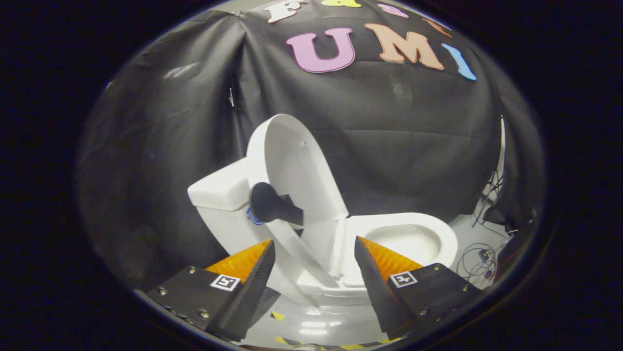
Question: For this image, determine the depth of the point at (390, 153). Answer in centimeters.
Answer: 66.1 centimeters.

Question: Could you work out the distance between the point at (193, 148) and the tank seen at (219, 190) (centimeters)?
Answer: 41.6 centimeters.

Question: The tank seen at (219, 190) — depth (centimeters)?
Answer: 19.7 centimeters.

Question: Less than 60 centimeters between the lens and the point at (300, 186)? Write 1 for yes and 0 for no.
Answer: 1

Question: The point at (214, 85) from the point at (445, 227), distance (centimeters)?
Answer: 105.6 centimeters.

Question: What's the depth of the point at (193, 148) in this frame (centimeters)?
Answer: 44.2 centimeters.

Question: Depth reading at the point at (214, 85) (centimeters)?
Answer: 44.8 centimeters.

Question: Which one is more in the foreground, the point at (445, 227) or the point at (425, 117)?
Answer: The point at (445, 227).

